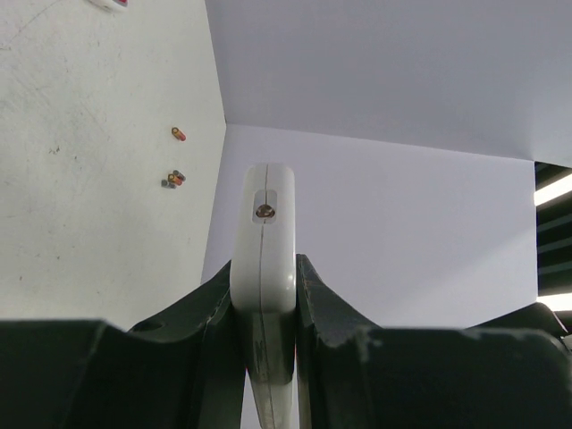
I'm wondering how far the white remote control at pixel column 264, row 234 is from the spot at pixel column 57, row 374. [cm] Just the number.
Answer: 6.4
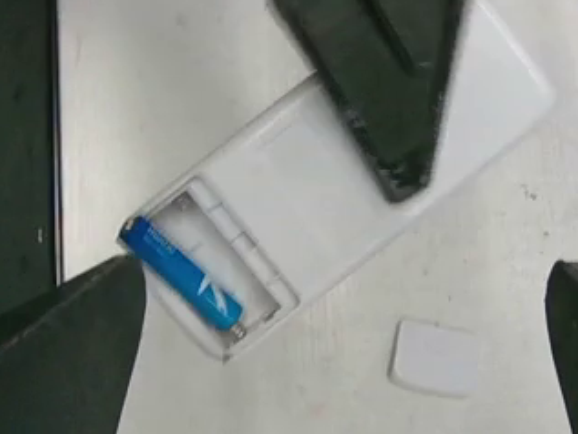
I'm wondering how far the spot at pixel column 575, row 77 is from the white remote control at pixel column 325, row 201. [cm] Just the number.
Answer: 29.3
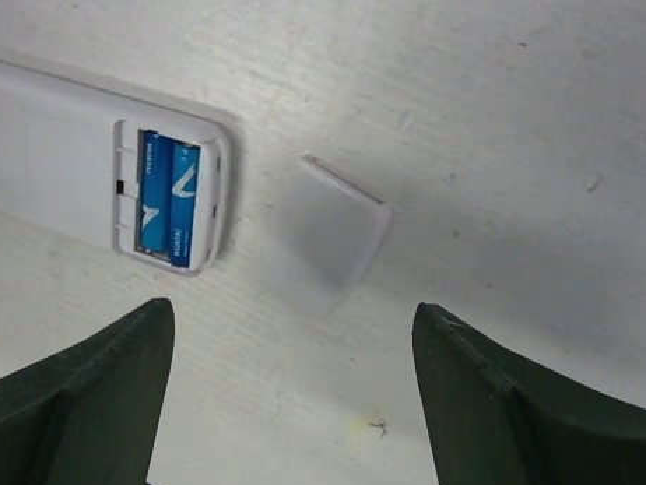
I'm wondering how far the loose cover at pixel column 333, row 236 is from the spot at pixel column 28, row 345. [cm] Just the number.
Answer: 16.7
